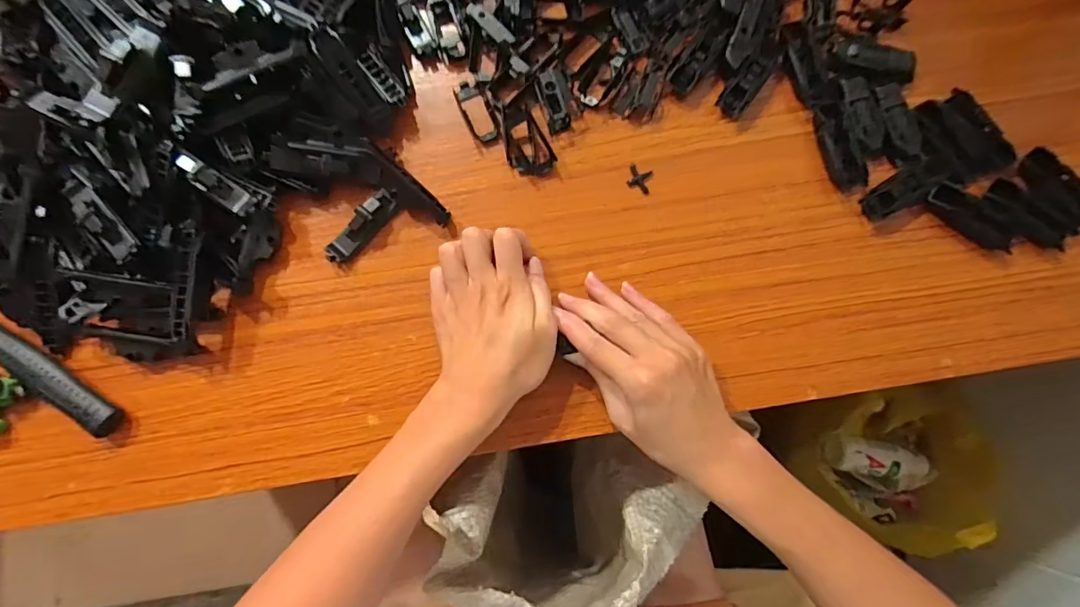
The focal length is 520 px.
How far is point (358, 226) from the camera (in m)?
0.36
